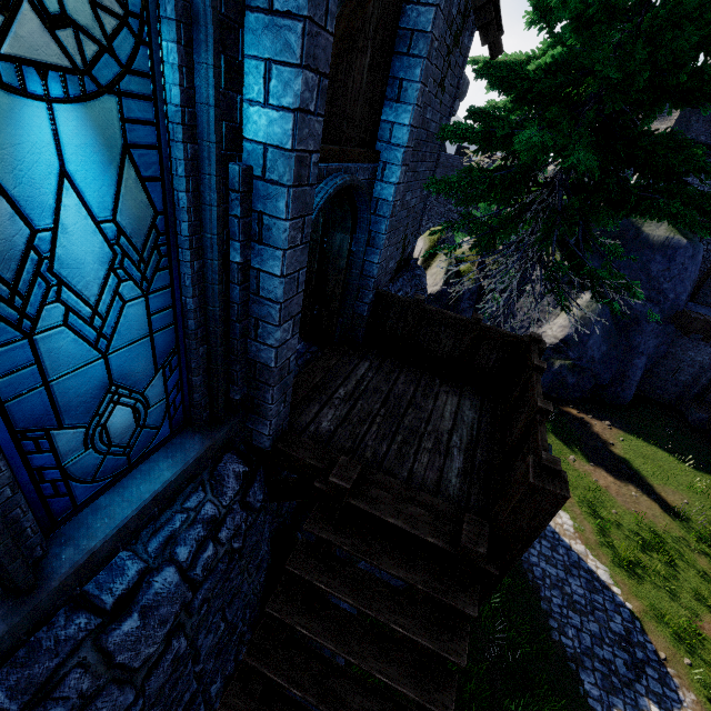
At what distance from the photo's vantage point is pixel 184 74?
6.73 feet

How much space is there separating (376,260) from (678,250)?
23.7 metres

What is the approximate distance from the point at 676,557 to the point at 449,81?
1816 cm

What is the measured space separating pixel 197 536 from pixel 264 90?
3848mm

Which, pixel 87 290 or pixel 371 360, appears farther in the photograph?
pixel 371 360

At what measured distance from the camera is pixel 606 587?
1215cm

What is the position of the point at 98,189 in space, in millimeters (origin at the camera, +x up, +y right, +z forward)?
(893, -1383, 1912)

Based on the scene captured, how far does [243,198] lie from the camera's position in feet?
9.02

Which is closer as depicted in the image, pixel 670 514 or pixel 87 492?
pixel 87 492

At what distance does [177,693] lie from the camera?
3488 millimetres

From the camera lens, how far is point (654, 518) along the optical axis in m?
15.1

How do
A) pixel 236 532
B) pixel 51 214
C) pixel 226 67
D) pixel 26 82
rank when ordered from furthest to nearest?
pixel 236 532
pixel 226 67
pixel 51 214
pixel 26 82

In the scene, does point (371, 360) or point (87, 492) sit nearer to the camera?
point (87, 492)

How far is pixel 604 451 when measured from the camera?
1819 centimetres

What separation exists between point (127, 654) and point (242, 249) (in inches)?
130

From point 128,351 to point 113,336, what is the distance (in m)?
0.18

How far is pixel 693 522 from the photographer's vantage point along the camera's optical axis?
50.0 ft

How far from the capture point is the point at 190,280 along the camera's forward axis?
2670 millimetres

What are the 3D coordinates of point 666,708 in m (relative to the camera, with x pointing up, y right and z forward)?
(-9.51, 8.37, 9.59)

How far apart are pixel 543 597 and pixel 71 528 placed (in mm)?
13743

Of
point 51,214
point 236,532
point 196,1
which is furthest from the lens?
point 236,532

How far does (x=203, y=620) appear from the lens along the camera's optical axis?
11.8ft

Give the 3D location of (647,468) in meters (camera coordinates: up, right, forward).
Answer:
(-5.55, 14.36, 17.50)
